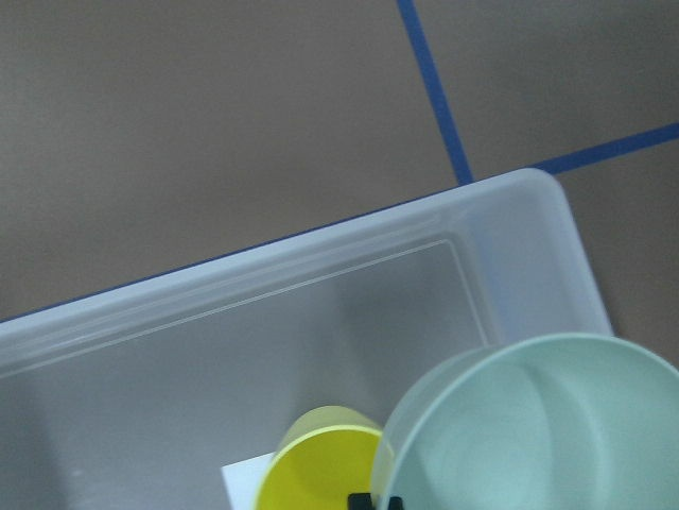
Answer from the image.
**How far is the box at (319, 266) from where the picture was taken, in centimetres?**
29.0 cm

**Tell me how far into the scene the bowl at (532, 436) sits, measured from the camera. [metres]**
0.213 m

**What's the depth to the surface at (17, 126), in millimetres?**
283 mm

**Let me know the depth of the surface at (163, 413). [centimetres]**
27.8 cm

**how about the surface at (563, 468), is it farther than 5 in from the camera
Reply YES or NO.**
YES

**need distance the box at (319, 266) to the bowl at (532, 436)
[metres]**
0.142 m

